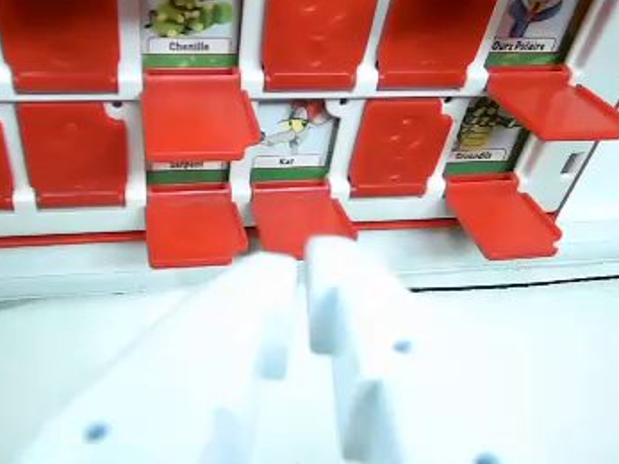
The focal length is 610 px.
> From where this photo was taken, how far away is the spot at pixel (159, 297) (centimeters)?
I'd estimate 21.1 cm.
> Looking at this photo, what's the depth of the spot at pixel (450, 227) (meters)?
The spot at pixel (450, 227) sits about 0.224 m away.
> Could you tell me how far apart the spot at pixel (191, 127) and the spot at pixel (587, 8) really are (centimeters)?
I'd say 11.8 cm.
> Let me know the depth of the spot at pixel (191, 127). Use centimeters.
The depth is 14.3 cm.
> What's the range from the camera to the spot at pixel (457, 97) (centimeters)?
18.6 cm from the camera.
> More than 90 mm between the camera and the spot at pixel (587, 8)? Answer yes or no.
yes
